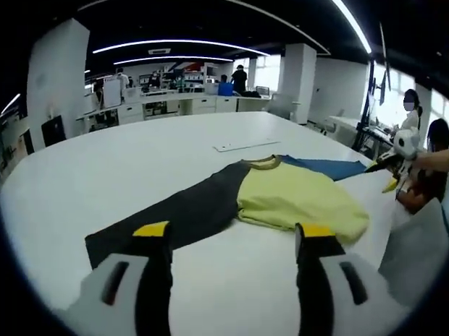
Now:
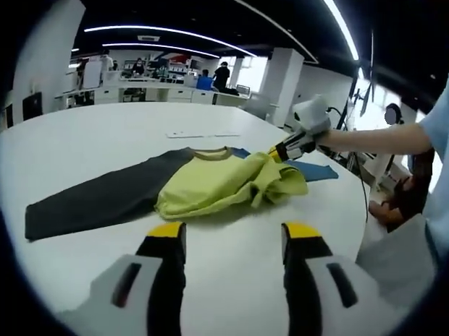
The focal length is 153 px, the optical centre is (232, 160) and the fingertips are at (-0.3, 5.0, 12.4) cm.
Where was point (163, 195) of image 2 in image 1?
[241, 207]
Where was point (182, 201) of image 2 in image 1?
[258, 210]
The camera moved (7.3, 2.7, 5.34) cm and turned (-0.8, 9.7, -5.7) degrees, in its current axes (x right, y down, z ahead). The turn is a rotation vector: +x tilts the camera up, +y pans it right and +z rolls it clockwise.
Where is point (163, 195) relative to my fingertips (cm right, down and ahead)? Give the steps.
Same point in image 1: (241, 207)
Lens distortion: too large to triangulate
Estimated depth ≈ 22.5 cm
Right of the camera ≈ -11.1 cm
Down from the camera ≈ 5.7 cm
Offset = (right, down, depth) - fingertips = (-11.1, 5.7, 22.5) - (-0.3, 5.0, 12.4) = (-10.8, 0.7, 10.1) cm
Between the fingers? no
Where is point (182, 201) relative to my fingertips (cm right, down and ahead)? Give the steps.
Same point in image 1: (258, 210)
Lens distortion: too large to triangulate
Estimated depth ≈ 23.1 cm
Right of the camera ≈ -8.0 cm
Down from the camera ≈ 6.8 cm
Offset = (right, down, depth) - fingertips = (-8.0, 6.8, 23.1) - (-0.3, 5.0, 12.4) = (-7.7, 1.8, 10.7) cm
Between the fingers? no
